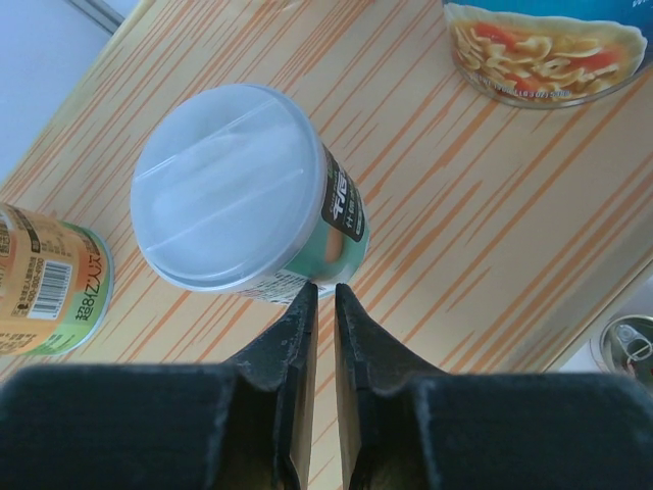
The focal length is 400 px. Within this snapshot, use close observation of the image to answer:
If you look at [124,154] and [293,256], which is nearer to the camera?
[293,256]

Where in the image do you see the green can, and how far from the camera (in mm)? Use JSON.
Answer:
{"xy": [224, 189], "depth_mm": 112}

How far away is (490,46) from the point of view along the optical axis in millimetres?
135

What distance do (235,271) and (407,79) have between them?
0.424ft

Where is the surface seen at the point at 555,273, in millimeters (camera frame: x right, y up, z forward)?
(81, -10, 142)

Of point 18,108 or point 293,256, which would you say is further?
point 18,108

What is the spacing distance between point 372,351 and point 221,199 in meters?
0.06

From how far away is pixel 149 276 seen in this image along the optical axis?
0.694 feet

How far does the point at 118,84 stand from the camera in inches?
9.81

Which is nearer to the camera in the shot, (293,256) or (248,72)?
(293,256)

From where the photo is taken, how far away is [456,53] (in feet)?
0.53

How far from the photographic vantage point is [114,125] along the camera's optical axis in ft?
0.80

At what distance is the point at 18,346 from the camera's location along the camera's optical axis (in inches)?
7.42

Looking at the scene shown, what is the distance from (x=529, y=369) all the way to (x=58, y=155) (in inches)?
11.33

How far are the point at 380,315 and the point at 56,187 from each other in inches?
8.70

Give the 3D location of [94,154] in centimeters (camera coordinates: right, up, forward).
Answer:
(-14.6, 5.6, 24.4)

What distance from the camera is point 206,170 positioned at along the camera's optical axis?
115 mm

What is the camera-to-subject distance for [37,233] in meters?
0.19
